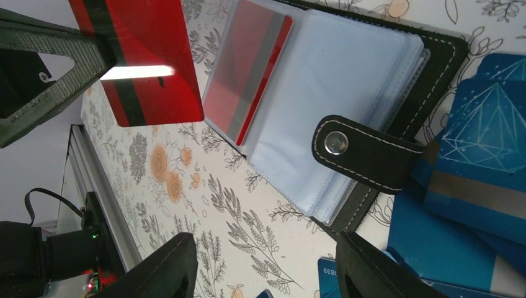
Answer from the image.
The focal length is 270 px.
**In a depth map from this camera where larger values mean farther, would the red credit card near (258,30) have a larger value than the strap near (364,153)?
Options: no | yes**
yes

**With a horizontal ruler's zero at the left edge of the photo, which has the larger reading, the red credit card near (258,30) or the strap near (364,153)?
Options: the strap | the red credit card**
the strap

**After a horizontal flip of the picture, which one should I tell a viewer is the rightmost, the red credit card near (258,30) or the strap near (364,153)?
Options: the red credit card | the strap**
the red credit card

